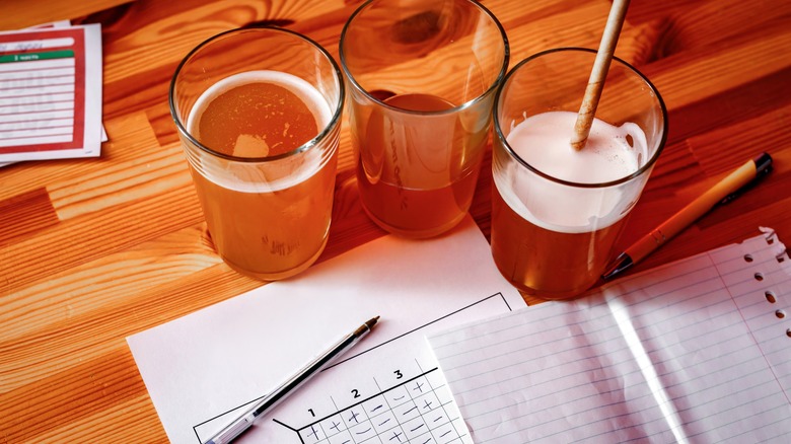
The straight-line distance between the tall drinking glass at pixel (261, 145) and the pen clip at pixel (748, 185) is twenty-eight centimetres.
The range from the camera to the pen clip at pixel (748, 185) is sixty-nine centimetres.
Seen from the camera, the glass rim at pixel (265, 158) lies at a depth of fifty-seven centimetres.
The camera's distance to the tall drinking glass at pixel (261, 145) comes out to sixty centimetres.
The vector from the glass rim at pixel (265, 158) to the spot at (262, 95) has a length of seven centimetres.
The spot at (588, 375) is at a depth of sixty-three centimetres.
